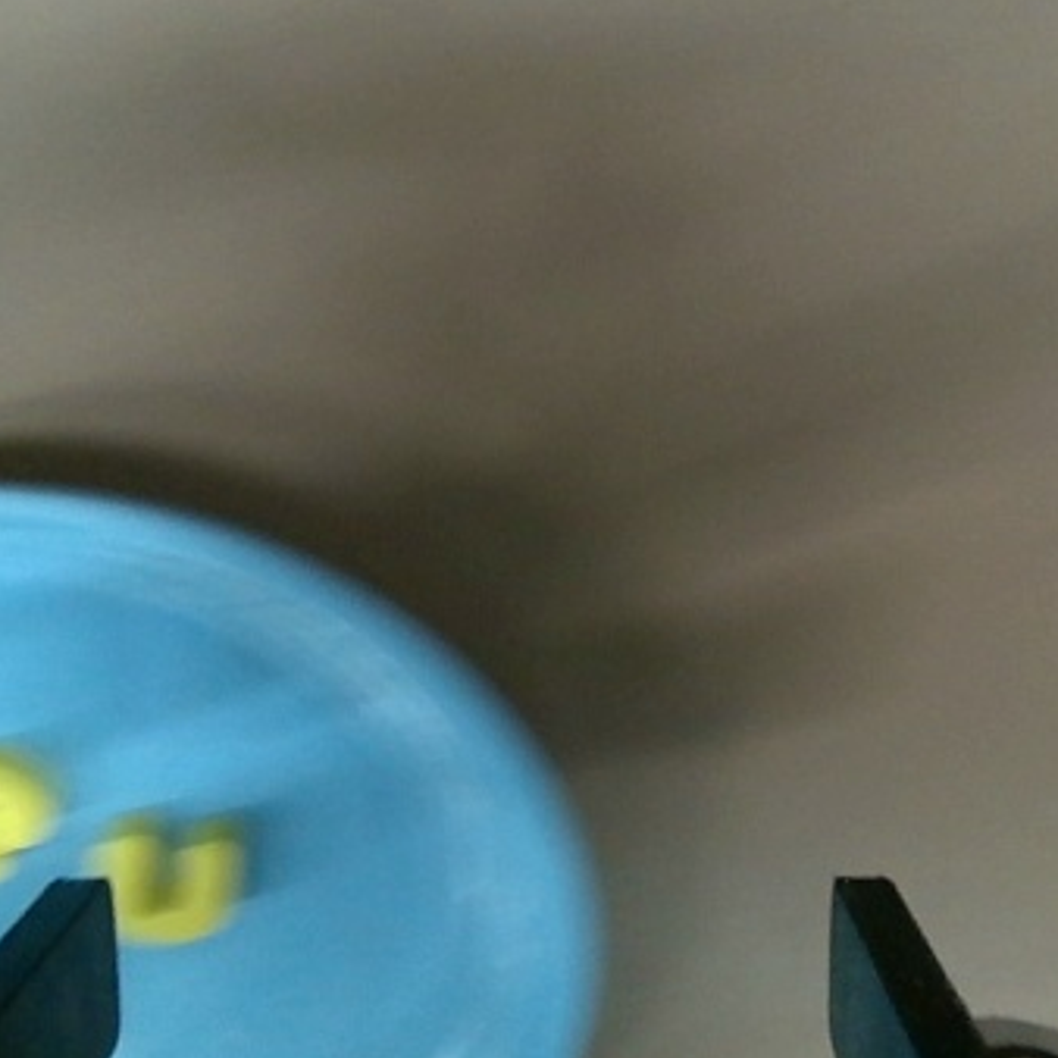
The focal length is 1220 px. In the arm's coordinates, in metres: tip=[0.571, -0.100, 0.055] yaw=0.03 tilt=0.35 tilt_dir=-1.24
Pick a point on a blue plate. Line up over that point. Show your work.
Blue plate: at (417, 715)
Where the gripper would land: (465, 721)
Error right in the picture ≈ -0.008 m
Error up in the picture ≈ -0.003 m
Picture right, in the arm's axes = (cos(yaw), sin(yaw)) = (cos(0.03), sin(0.03)) = (1.000, 0.030)
Picture up, in the arm's axes = (-sin(yaw), cos(yaw)) = (-0.030, 1.000)
Move = error right × picture right + error up × picture up = -0.008 × (1.000, 0.030) + (-0.003) × (-0.030, 1.000) = (-0.008, -0.003) m
New position = tip + move = (0.571, -0.100) + (-0.008, -0.003) = (0.563, -0.103) m
Distance to move = √((-0.008)² + (-0.003)²) = 0.009 m
Already lined up (within 0.02 m)? 0.009 < 0.02, so yes
